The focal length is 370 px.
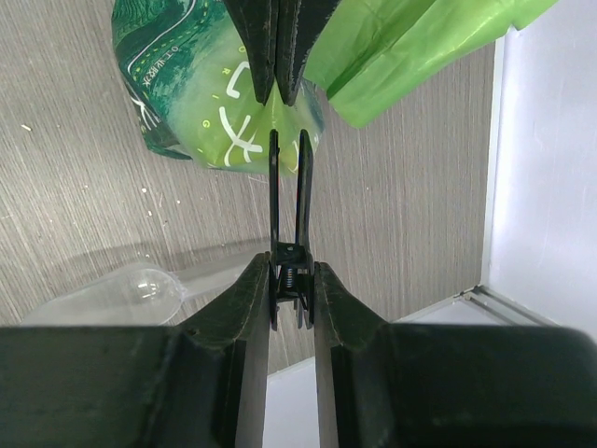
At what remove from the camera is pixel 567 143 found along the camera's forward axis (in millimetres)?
426

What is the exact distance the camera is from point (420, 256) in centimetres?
48.5

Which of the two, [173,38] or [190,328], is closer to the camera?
[190,328]

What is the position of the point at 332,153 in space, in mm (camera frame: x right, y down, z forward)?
(34, -74, 386)

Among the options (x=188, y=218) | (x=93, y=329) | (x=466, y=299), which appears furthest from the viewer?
(x=466, y=299)

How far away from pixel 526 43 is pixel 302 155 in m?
0.457

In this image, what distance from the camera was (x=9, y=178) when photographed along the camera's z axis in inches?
10.94

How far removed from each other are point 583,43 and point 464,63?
11.7 cm

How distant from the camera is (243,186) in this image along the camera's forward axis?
14.05 inches

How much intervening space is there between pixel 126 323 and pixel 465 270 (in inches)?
17.74

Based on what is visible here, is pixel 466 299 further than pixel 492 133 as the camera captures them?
Yes

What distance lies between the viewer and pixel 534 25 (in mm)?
426

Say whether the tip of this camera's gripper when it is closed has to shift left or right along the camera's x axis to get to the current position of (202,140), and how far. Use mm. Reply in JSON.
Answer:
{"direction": "left", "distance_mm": 46}

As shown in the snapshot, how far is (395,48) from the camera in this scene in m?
0.163

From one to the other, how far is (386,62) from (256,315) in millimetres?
134

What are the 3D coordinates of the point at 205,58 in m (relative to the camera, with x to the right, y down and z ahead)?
(-0.046, -0.081, 0.178)

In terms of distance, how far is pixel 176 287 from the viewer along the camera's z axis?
323 millimetres

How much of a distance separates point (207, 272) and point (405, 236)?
25.3 cm

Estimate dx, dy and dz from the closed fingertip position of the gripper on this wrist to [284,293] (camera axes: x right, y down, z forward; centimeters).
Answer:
(-0.3, 0.9, -0.6)

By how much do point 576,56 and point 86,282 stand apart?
21.68 inches

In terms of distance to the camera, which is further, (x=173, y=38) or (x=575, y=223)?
(x=575, y=223)

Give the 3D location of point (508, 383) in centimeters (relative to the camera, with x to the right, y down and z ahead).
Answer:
(1.8, 1.4, 3.1)

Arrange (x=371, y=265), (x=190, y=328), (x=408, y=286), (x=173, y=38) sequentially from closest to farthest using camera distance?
1. (x=190, y=328)
2. (x=173, y=38)
3. (x=371, y=265)
4. (x=408, y=286)

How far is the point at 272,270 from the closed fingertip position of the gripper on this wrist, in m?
0.018

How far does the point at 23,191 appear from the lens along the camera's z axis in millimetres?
284

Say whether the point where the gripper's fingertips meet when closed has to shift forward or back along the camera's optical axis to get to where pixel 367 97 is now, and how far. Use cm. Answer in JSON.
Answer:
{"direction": "forward", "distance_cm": 2.6}

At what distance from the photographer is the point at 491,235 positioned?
0.538m
